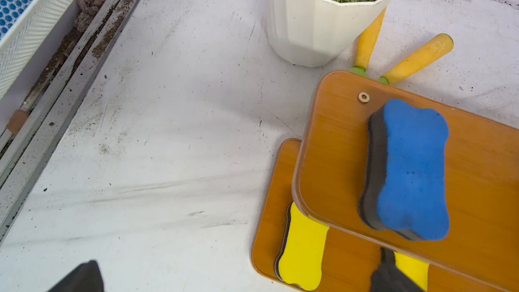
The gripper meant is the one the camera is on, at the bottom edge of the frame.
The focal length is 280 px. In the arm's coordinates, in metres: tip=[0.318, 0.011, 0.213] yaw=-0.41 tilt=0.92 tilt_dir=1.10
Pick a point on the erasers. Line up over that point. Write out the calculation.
Erasers: at (408, 168)
Spot straight below the gripper: (222, 271)
Error right in the picture: about 0.093 m
Error up in the picture: about 0.048 m
Picture right, in the arm's axes = (cos(yaw), sin(yaw)) = (cos(-0.41), sin(-0.41)) = (0.917, -0.399)
Picture up, in the arm's axes = (-sin(yaw), cos(yaw)) = (0.399, 0.917)
Move = error right * picture right + error up * picture up = 0.093 * (0.917, -0.399) + 0.048 * (0.399, 0.917) = (0.104, 0.007) m
Target = tip + move = (0.318, 0.011) + (0.104, 0.007) = (0.422, 0.018) m
Length of the move = sqrt(0.104^2 + 0.007^2) = 0.104 m
Lined up before the move (within 0.02 m)? 0.104 >= 0.02, so no
